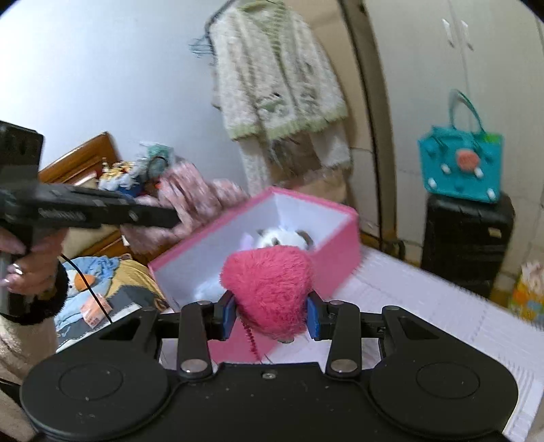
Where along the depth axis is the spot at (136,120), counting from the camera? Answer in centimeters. 122.2 cm
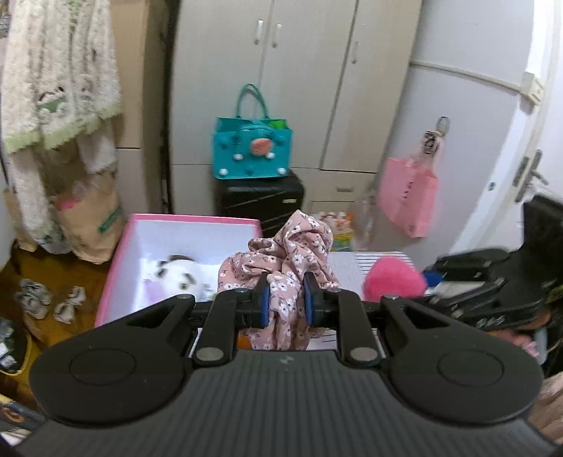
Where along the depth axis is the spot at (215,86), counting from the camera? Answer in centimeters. 93.2 cm
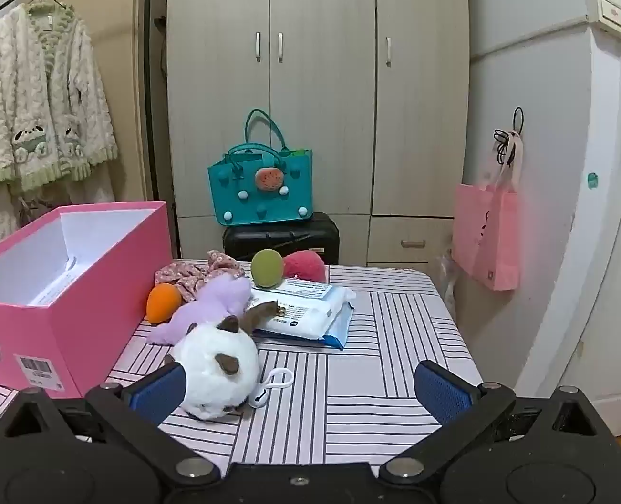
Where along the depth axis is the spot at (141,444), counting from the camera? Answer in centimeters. 5.6 cm
